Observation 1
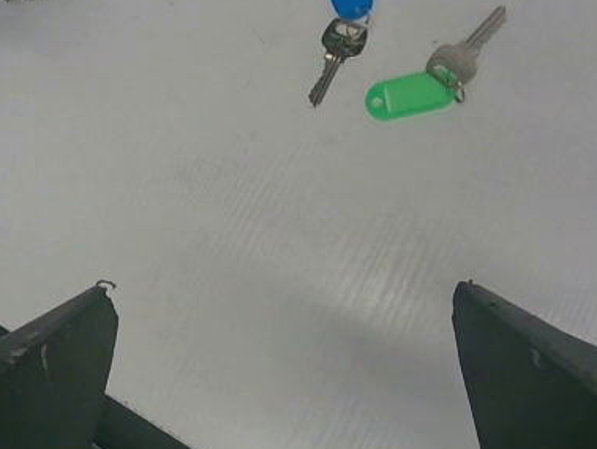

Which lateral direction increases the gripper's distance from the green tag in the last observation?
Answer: left
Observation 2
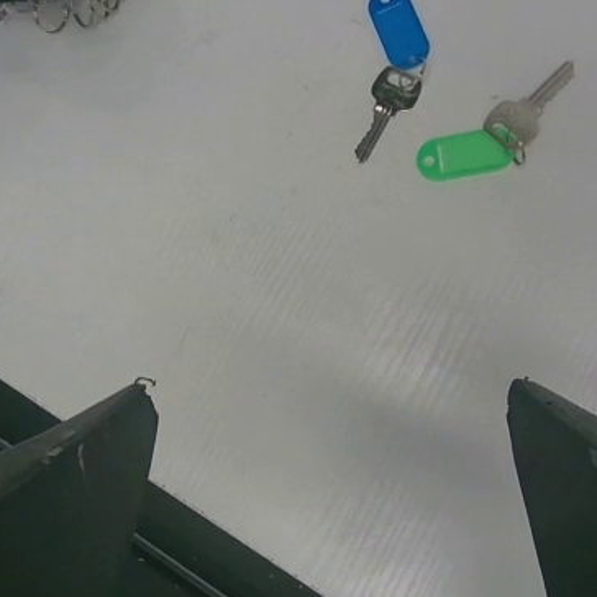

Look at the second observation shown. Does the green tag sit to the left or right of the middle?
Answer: right
